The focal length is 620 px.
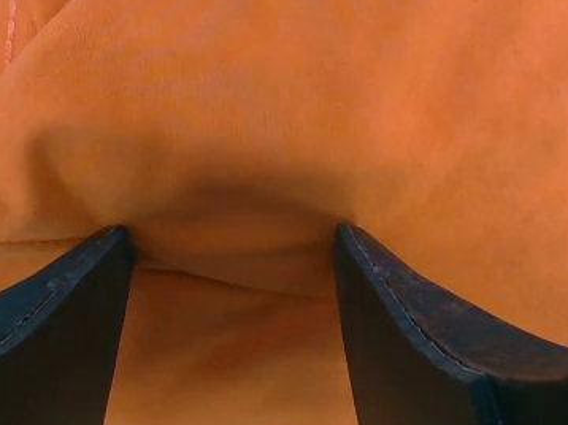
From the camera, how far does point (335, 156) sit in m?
0.144

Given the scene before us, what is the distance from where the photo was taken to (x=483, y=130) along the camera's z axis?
14.6cm

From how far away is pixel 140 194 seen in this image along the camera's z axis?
14.3 cm

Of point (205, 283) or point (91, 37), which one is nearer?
point (91, 37)

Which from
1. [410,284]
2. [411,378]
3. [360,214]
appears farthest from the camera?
[360,214]

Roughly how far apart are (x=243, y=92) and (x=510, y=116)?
2.46 inches

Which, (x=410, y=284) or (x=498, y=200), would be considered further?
(x=498, y=200)

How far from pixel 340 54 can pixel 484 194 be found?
0.049 m

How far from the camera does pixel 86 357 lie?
114 mm

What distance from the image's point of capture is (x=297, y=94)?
139 mm

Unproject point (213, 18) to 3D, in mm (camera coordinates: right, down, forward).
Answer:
(-16, -43, 134)

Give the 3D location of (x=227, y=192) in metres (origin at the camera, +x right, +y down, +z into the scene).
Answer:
(-0.013, -0.005, 0.145)

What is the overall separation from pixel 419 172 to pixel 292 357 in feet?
0.188

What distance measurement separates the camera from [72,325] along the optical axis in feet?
0.343

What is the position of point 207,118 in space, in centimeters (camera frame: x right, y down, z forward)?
(-1.7, -2.1, 13.8)

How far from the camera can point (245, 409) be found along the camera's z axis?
0.544 feet

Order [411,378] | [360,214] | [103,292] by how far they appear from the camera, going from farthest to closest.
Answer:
[360,214], [103,292], [411,378]

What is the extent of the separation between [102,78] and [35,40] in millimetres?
17

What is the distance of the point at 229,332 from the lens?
0.162 metres

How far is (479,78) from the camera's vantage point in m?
0.143

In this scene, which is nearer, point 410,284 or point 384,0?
point 410,284

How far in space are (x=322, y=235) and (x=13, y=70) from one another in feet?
0.265

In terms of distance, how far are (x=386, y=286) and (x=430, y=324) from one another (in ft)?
0.056
